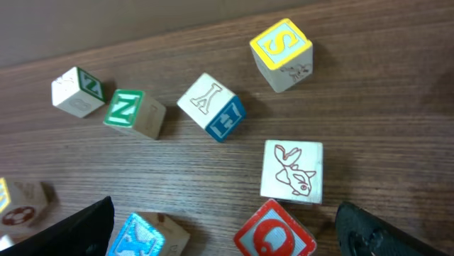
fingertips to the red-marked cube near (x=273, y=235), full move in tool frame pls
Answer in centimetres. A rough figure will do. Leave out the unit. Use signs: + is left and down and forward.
[-2, 2, 1]

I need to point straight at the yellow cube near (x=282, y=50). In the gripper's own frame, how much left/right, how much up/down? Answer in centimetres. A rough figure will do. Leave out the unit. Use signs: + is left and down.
[-4, -6]

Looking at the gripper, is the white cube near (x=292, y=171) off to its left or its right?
right

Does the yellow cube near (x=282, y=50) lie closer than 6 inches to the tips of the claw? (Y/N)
Y

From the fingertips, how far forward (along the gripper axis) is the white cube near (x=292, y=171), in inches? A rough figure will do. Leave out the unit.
1

